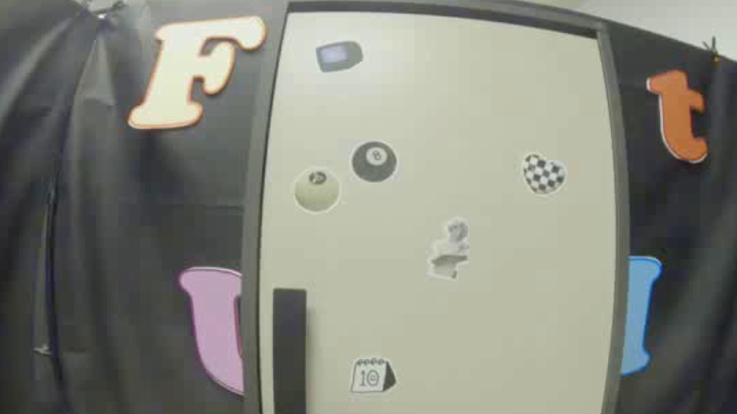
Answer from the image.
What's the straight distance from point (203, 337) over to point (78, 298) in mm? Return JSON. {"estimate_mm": 352}
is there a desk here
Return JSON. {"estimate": false}
